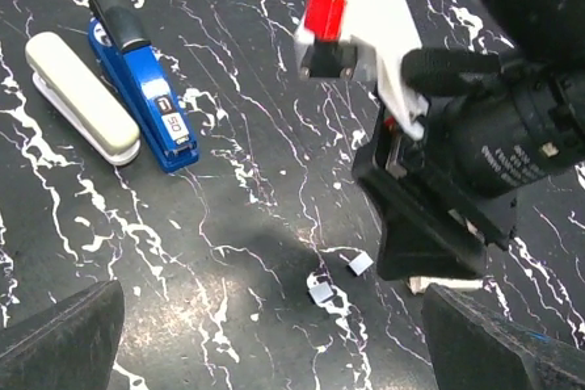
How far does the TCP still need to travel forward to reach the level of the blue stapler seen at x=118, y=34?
The blue stapler seen at x=118, y=34: 11.0 inches.
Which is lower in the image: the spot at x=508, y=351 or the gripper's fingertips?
In the image, the spot at x=508, y=351 appears lower than the gripper's fingertips.
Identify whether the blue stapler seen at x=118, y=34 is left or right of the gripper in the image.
Left, I think.
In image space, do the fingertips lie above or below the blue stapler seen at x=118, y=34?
The fingertips appear below the blue stapler seen at x=118, y=34 in the picture.
